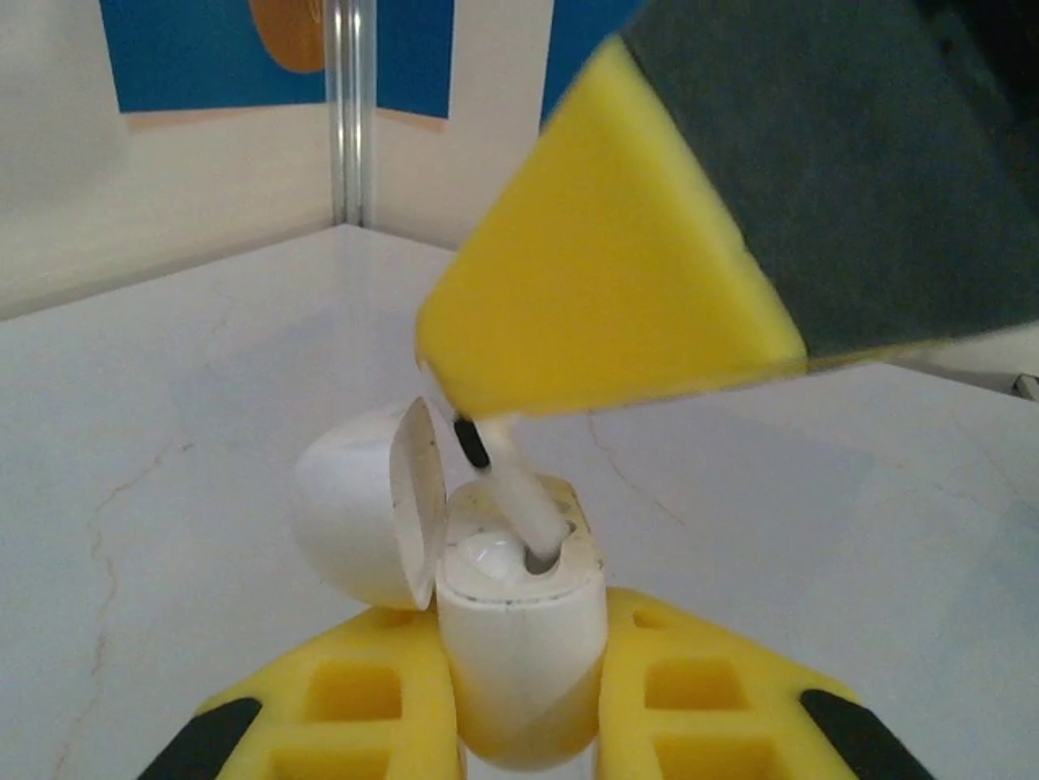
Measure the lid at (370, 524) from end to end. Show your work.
Real span ≈ 2.3 cm
Endpoints: (370, 413), (370, 603)
Apparent span = 603 - 413 = 190 px
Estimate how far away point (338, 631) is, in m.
0.07
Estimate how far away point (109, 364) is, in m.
0.41
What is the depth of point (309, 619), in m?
0.26
